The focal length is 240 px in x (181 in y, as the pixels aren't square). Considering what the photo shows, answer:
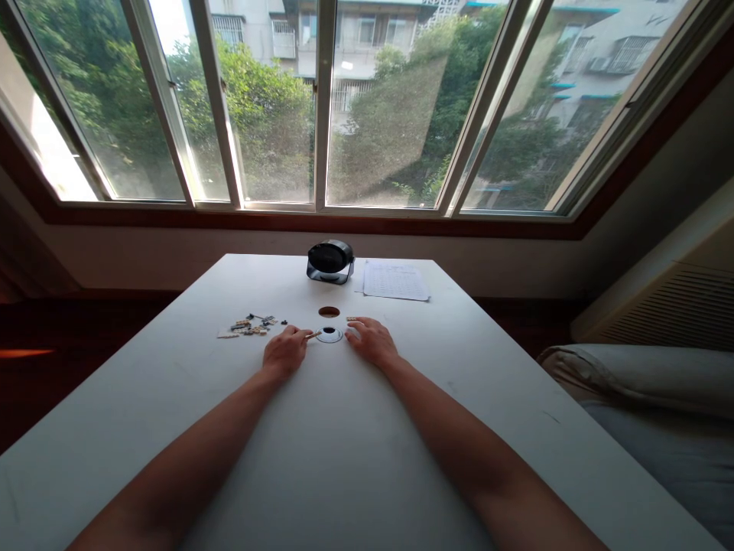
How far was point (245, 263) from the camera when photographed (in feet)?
2.969

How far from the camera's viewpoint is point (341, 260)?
0.749m

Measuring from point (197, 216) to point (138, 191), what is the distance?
0.386m

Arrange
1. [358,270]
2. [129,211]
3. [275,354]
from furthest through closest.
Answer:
[129,211] → [358,270] → [275,354]

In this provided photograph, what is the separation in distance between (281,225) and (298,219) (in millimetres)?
122

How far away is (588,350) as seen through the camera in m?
1.084

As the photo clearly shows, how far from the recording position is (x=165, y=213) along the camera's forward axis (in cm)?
124.9

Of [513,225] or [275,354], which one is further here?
[513,225]

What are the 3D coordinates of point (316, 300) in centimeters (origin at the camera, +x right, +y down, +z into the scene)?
(-16.2, 10.3, 72.7)

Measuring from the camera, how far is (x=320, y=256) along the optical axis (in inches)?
30.05

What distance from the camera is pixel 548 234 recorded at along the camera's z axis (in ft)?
6.406

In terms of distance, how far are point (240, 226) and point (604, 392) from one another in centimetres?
188.6

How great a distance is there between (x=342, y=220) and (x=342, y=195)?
0.235 m

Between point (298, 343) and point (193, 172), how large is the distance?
140.6cm

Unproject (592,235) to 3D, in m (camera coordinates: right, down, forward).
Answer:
(1.491, -0.356, 1.907)

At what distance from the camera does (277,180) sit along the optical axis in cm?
591.4

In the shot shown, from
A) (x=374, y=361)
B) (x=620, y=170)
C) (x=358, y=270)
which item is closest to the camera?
(x=374, y=361)

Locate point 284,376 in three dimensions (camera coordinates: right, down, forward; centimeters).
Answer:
(-15.2, 24.4, 41.7)

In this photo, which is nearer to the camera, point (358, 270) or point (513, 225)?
point (358, 270)

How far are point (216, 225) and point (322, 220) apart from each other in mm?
659

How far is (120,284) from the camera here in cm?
163.0

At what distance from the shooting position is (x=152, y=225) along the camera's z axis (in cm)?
130.8
